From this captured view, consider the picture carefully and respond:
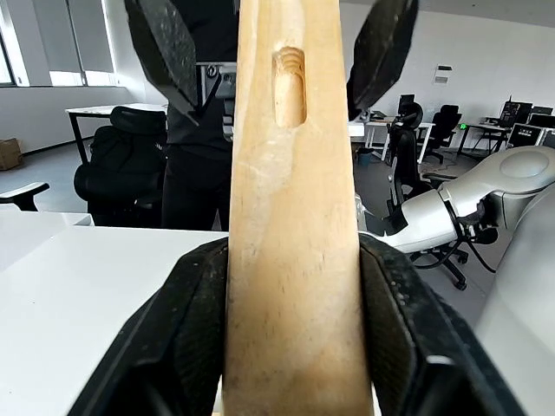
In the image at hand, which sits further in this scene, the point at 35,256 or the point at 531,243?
the point at 35,256

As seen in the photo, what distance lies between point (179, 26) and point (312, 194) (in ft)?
0.235

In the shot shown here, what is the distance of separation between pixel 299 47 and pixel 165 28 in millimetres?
45

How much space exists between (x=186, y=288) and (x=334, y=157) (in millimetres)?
58

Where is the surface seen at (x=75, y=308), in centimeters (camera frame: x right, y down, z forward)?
(-36.6, 14.3, 45.5)

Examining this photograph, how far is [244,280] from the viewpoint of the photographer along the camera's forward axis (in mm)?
74

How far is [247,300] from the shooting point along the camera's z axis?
7.2 centimetres

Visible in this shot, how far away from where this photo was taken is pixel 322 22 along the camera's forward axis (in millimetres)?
100

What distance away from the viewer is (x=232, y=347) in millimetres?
70

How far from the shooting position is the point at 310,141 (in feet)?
0.282

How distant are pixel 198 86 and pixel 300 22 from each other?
5.4 cm

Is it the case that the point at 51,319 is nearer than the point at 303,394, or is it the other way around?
the point at 303,394

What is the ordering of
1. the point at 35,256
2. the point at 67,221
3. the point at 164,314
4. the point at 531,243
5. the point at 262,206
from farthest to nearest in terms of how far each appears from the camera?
the point at 67,221 → the point at 35,256 → the point at 531,243 → the point at 262,206 → the point at 164,314

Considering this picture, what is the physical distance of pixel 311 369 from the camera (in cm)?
6.8

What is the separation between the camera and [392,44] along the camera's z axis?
0.083 m

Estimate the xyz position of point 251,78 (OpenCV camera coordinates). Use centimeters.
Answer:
(-1.3, -5.2, 9.4)

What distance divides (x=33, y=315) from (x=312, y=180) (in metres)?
0.579

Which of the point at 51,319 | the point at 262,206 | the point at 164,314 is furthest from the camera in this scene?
the point at 51,319

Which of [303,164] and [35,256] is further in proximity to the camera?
[35,256]

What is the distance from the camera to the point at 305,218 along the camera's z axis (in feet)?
0.258

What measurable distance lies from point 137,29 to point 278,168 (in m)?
0.056

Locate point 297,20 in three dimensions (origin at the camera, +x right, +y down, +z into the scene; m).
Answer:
(0.004, -0.077, 0.100)

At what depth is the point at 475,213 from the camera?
0.972 ft
